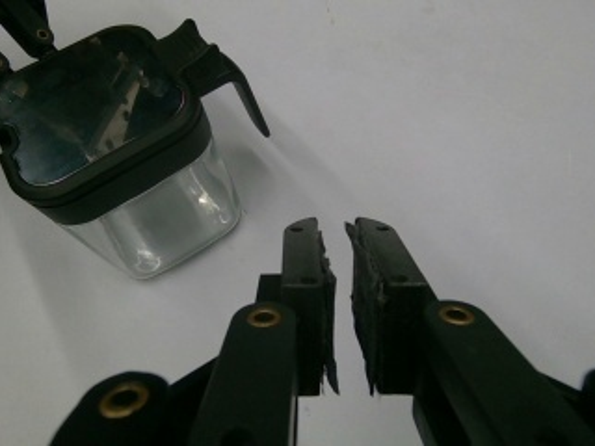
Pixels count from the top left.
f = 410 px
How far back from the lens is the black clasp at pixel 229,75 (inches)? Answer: I'd estimate 6.7 in.
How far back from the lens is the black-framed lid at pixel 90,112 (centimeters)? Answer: Close to 14.9 cm.
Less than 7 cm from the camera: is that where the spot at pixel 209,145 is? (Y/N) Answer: N
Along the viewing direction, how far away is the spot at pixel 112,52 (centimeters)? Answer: 16.3 cm, roughly.
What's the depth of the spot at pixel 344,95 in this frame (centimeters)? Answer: Estimated at 26.1 cm.
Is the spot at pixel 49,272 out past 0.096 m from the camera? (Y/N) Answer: Y
